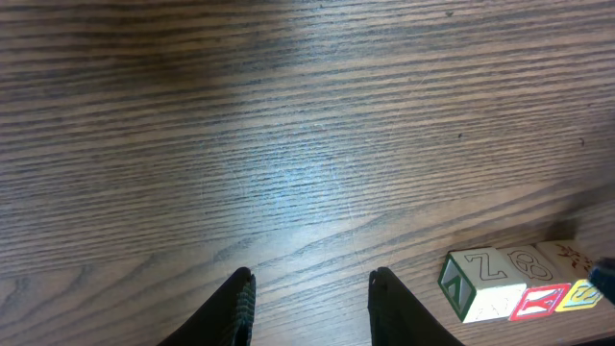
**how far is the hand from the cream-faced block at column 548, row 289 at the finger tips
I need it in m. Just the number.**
0.161

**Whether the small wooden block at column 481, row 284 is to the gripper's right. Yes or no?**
yes

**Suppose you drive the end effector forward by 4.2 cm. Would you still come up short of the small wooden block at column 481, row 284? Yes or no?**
yes

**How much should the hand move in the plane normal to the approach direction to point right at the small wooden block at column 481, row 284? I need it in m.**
right: 0.095 and down: 0.056

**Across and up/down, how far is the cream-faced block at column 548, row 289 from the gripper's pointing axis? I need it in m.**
right: 0.136 and down: 0.063

